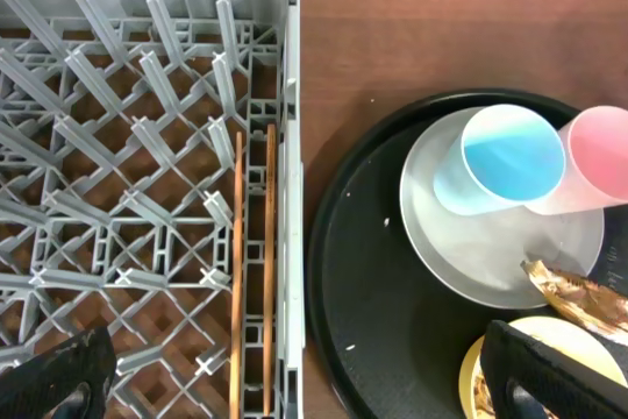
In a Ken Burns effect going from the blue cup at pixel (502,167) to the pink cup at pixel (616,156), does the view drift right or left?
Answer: right
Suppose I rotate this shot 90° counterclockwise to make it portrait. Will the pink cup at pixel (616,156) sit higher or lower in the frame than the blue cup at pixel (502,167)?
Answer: higher
